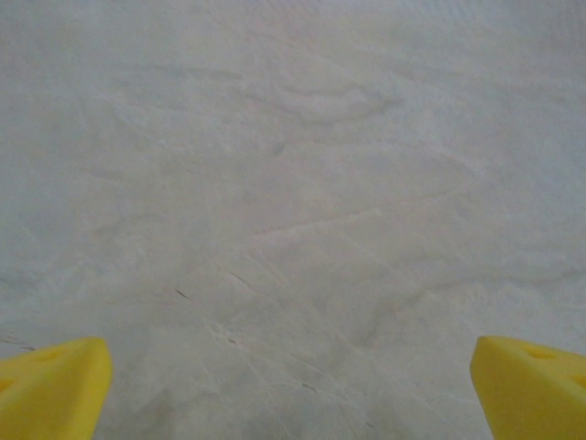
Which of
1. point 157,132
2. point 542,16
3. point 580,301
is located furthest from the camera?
point 542,16

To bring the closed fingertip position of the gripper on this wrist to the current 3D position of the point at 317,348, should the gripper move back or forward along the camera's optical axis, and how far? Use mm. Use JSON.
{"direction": "forward", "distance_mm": 42}

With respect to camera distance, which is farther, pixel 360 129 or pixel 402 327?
pixel 360 129

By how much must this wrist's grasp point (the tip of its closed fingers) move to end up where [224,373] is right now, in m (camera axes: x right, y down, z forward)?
(-0.023, 0.019, 0.035)

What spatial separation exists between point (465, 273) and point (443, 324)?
27 mm

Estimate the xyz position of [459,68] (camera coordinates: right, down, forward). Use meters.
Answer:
(0.115, -0.103, 0.239)

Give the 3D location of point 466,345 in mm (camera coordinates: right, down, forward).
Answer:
(70, 48, 139)

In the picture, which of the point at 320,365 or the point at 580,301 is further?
the point at 580,301

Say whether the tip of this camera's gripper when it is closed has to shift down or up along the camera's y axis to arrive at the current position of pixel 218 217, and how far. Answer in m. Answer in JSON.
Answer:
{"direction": "up", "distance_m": 0.037}

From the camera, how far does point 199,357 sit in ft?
0.429

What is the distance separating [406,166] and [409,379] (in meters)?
0.106

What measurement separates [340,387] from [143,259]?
0.304 feet

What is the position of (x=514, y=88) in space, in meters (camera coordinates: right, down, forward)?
(0.147, -0.086, 0.231)

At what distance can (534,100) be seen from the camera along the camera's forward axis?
0.226 metres

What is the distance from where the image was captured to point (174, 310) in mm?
140

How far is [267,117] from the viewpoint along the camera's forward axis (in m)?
0.201

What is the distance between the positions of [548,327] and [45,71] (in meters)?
0.290

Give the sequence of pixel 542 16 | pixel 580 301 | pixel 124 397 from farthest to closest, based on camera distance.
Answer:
pixel 542 16 > pixel 580 301 > pixel 124 397

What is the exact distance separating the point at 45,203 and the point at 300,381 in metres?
0.137

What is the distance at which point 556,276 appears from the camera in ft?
0.521

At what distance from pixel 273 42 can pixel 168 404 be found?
0.722 ft

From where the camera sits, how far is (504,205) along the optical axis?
17.8 cm

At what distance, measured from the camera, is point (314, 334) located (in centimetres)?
13.8

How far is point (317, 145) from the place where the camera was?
0.630ft

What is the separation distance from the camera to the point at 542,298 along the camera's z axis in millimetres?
152

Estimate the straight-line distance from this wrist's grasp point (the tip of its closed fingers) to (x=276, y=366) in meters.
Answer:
0.042
